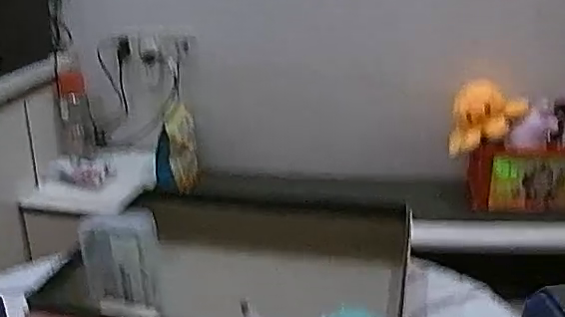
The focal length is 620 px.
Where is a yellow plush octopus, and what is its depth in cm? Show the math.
Pixel: (484, 115)
Endpoints: (449, 149), (502, 91)
Span in pixels = √((502 - 449)² + (149 - 91)²) = 79 px
Physical span ≈ 18.2 cm
Distance from the camera = focal length × physical span / span in pixels = 620 × 18.2 / 79 = 142.8 cm
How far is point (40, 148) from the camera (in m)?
1.50
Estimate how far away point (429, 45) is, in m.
1.48
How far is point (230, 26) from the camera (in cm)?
157.1
